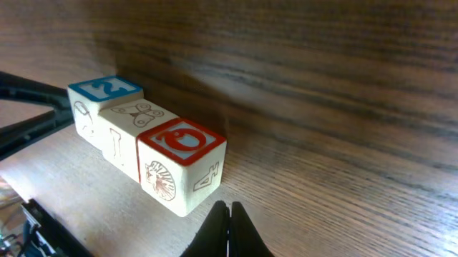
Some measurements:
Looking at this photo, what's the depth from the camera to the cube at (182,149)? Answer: Estimated at 9.9 cm.
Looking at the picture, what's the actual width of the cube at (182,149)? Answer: Something like 4.5 cm.
